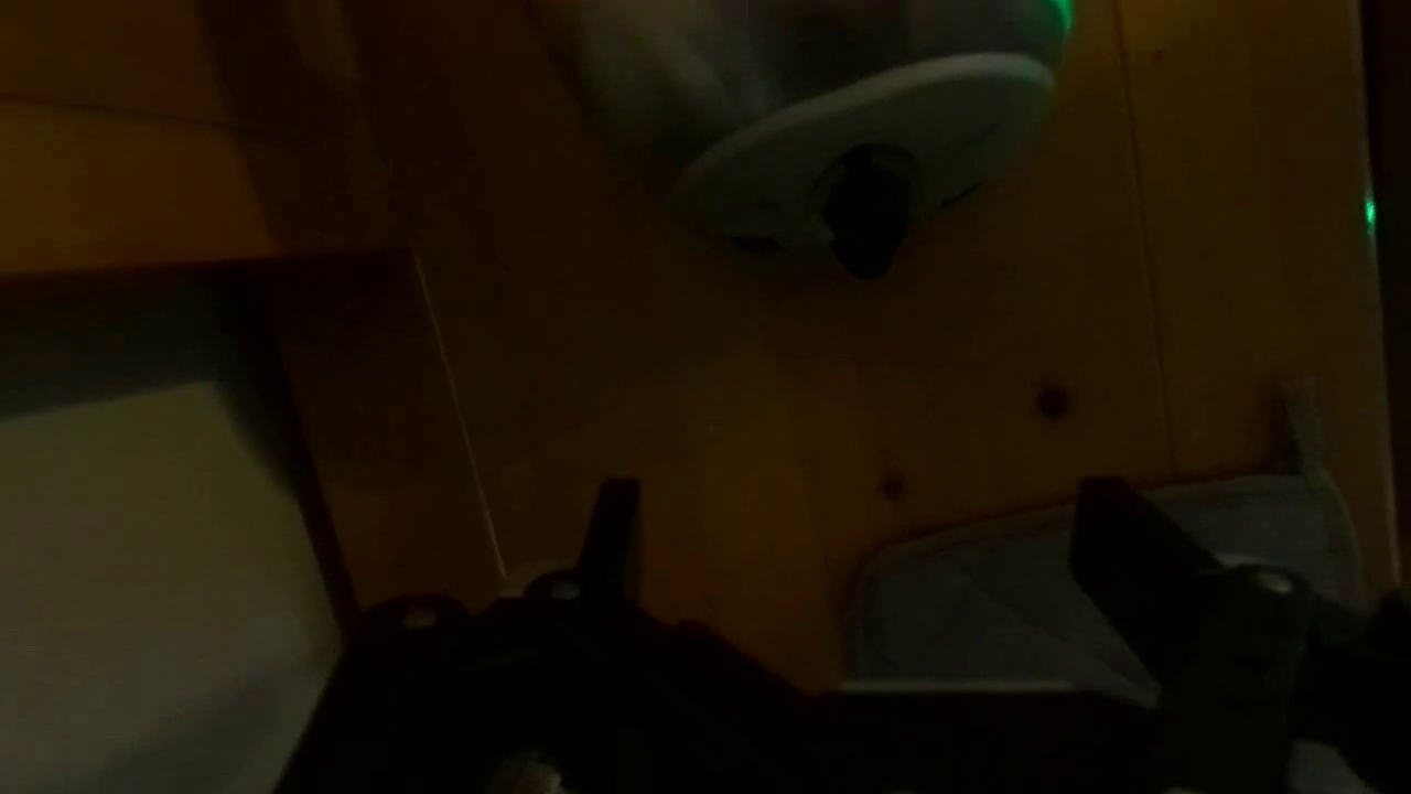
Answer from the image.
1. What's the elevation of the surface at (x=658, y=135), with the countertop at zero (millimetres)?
Approx. 152 mm
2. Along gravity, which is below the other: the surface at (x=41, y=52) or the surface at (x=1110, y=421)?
The surface at (x=1110, y=421)
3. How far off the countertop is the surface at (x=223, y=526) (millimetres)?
Approx. 16 mm
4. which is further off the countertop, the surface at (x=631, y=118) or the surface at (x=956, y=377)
The surface at (x=631, y=118)
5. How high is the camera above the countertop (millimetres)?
Approx. 342 mm
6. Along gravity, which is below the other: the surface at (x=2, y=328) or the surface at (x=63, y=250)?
The surface at (x=2, y=328)
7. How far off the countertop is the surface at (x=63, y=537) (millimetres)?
Approx. 81 mm
